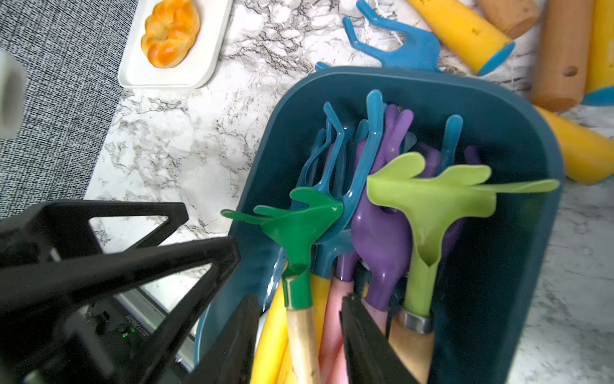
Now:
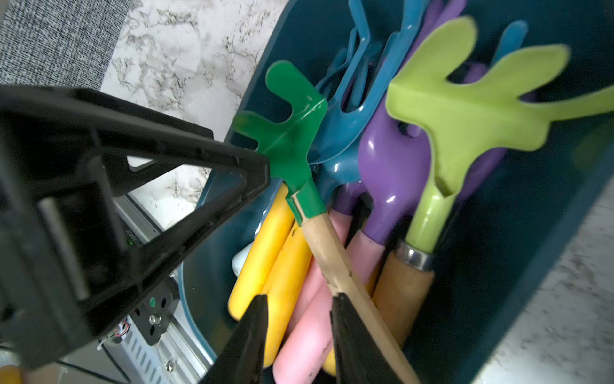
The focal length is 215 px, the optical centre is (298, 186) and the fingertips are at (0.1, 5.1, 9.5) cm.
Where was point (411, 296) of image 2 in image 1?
[418, 361]
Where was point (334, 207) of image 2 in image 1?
[336, 274]
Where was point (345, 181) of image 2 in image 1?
[342, 251]
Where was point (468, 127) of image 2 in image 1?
[435, 204]
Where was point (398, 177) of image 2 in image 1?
[388, 248]
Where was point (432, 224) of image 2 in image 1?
[423, 290]
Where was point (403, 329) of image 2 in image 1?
out of view
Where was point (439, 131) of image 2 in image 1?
[413, 208]
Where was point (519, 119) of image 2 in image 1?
[472, 194]
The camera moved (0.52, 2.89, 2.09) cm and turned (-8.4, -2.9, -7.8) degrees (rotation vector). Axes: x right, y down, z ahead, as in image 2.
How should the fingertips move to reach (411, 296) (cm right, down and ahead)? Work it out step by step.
In image 1: (418, 361)
Lens distortion: small, but non-square pixels can throw off triangulation
Estimated depth ≈ 11.0 cm
Right of the camera ≈ 5.8 cm
Down from the camera ≈ 5.3 cm
From the fingertips = (right, down, depth) - fingertips = (5.8, 5.3, 11.0) - (0.1, 5.1, 9.5) = (5.7, 0.2, 1.5) cm
If I closed now, would that point be between the fingertips? no
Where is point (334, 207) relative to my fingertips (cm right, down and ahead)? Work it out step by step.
In image 1: (336, 274)
Lens distortion: small, but non-square pixels can throw off triangulation
Estimated depth ≈ 14.4 cm
Right of the camera = (x - centre x) · depth / focal length = (334 - 298) · 14.4 / 215 = 2.4 cm
Down from the camera = (y - centre y) · depth / focal length = (207 - 186) · 14.4 / 215 = 1.4 cm
From the fingertips = (right, down, depth) - fingertips = (2.4, 1.4, 14.4) - (0.1, 5.1, 9.5) = (2.3, -3.7, 4.9) cm
If I closed now, would that point be between the fingertips? no
